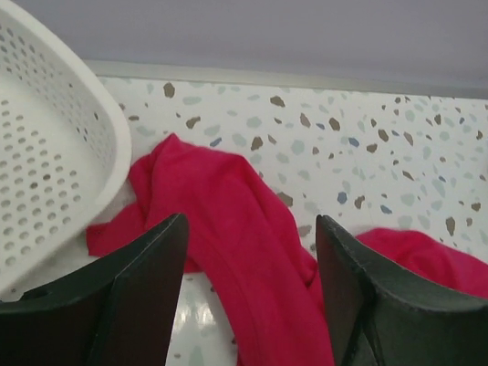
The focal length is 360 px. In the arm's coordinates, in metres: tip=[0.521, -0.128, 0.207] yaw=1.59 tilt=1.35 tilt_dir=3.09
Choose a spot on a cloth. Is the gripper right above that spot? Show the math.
Cloth: pixel (244, 245)
Where the gripper would land: (196, 293)
Gap right in the image ~ 0.036 m
Gap up in the image ~ 0.038 m
Image right, in the arm's axes = (cos(yaw), sin(yaw)) = (cos(1.59), sin(1.59)) = (-0.019, 1.000)
Image up, in the arm's axes = (-sin(yaw), cos(yaw)) = (-1.000, -0.019)
Move = gap right * image right + gap up * image up = 0.036 * (-0.019, 1.000) + 0.038 * (-1.000, -0.019) = (-0.039, 0.035) m
Goal = tip + move = (0.521, -0.128) + (-0.039, 0.035) = (0.482, -0.093) m
Length of the move = sqrt((-0.039)**2 + 0.035**2) = 0.052 m
Lined up (within 0.02 m)? 0.052 >= 0.02, so no
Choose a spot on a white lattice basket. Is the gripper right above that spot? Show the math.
White lattice basket: pixel (52, 138)
Where the gripper would land: (196, 293)
Gap right in the image ~ -0.145 m
Gap up in the image ~ 0.128 m
Image right, in the arm's axes = (cos(yaw), sin(yaw)) = (cos(1.59), sin(1.59)) = (-0.019, 1.000)
Image up, in the arm's axes = (-sin(yaw), cos(yaw)) = (-1.000, -0.019)
Move = gap right * image right + gap up * image up = -0.145 * (-0.019, 1.000) + 0.128 * (-1.000, -0.019) = (-0.125, -0.147) m
Goal = tip + move = (0.521, -0.128) + (-0.125, -0.147) = (0.396, -0.275) m
Length of the move = sqrt((-0.125)**2 + (-0.147)**2) = 0.193 m
Lined up (within 0.02 m)? 0.193 >= 0.02, so no
